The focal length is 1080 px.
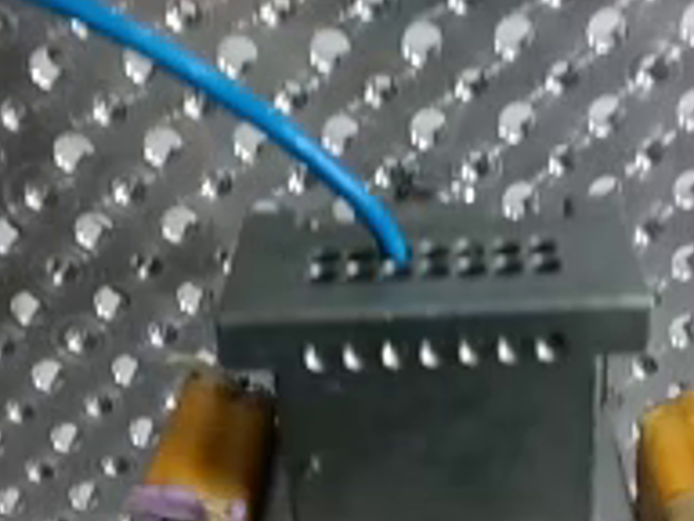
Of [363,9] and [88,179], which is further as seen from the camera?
[88,179]

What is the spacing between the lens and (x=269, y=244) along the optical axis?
121 mm

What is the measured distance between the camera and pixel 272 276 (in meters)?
0.116

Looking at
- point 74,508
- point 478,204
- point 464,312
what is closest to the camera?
point 464,312

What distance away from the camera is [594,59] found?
0.767 ft

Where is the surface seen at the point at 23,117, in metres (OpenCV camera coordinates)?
(-0.071, -0.032, 0.249)

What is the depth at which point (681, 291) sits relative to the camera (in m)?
0.260

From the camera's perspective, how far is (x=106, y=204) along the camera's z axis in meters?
0.258

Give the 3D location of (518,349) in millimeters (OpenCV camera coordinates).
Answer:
(18, 9, 110)

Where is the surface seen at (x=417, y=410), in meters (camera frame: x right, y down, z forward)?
(0.007, 0.016, 0.115)

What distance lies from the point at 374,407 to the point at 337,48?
5.32 inches

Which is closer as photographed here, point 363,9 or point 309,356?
point 309,356

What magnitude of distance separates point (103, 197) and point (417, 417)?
0.158 metres

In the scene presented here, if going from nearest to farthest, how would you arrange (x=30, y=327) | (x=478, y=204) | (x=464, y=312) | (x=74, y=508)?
(x=464, y=312), (x=478, y=204), (x=30, y=327), (x=74, y=508)

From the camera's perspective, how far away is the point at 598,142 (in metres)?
0.243

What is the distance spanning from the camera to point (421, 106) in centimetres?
24.1

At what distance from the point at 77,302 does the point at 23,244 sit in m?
0.019

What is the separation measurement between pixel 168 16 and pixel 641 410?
0.152m

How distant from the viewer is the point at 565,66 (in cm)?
23.5

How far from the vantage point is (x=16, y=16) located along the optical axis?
23.8cm

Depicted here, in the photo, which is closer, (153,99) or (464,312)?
(464,312)

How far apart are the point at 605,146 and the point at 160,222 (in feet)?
0.343
